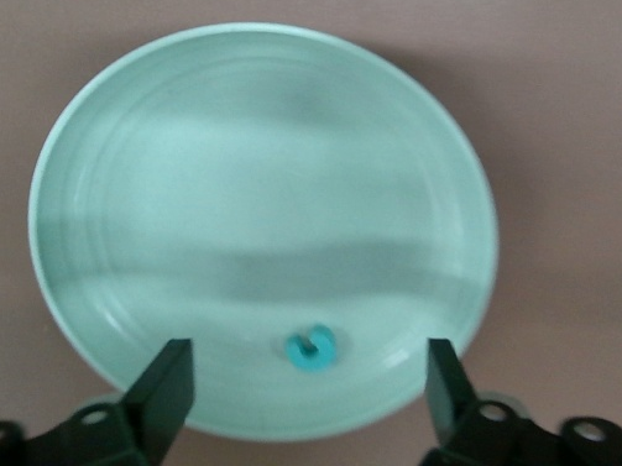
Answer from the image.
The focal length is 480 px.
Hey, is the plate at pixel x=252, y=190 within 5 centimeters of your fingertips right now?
No.
